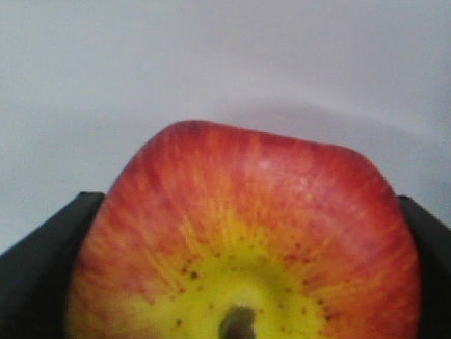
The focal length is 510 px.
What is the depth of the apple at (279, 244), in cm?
9.4
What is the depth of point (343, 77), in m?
0.14
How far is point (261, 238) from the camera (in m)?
0.09
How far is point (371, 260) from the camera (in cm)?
8.9
